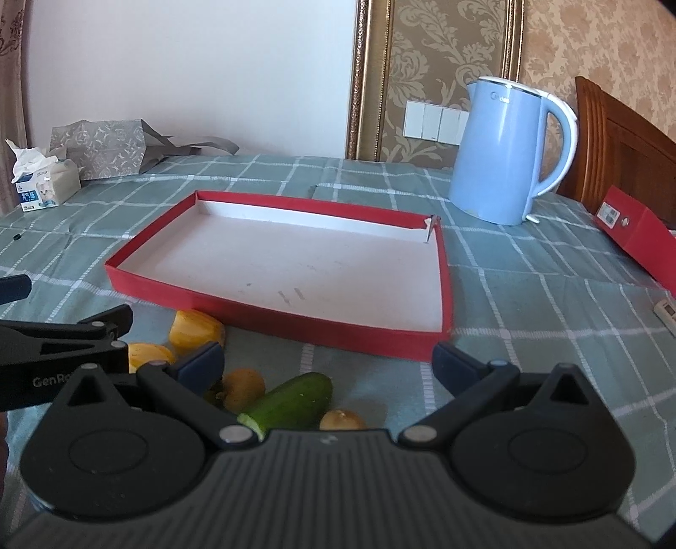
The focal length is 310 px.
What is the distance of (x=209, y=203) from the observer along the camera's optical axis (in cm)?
39.8

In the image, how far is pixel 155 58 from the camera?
64.9cm

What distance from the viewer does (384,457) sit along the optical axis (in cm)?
5.0

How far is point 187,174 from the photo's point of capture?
54.7 centimetres

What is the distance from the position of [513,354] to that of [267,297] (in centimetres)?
22.8

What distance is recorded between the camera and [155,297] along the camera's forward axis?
9.86 inches

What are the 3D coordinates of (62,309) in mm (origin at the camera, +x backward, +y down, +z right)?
(-235, 43, -274)

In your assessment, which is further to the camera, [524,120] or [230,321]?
[524,120]

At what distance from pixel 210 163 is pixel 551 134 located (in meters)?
0.901

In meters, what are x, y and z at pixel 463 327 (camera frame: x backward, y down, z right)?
(-0.264, 0.054, 0.122)

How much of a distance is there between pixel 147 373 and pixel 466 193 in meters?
0.506

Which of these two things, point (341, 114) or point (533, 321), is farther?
point (341, 114)

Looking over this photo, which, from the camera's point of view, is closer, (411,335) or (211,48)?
(411,335)

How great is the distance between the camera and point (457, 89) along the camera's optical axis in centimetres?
61.1

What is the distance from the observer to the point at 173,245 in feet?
1.117

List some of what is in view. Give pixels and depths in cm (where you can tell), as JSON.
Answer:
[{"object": "red box", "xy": [634, 237]}, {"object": "light blue kettle", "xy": [503, 156], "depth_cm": 41.0}, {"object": "empty red tray", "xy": [275, 321], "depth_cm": 22.8}, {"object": "orange-yellow fruit", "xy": [245, 387], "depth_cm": 17.7}, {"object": "small brown fruit", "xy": [342, 420], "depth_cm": 16.7}, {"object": "green cucumber", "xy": [292, 401], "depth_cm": 16.7}]

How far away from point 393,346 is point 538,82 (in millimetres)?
855

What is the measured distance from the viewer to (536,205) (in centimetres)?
54.4
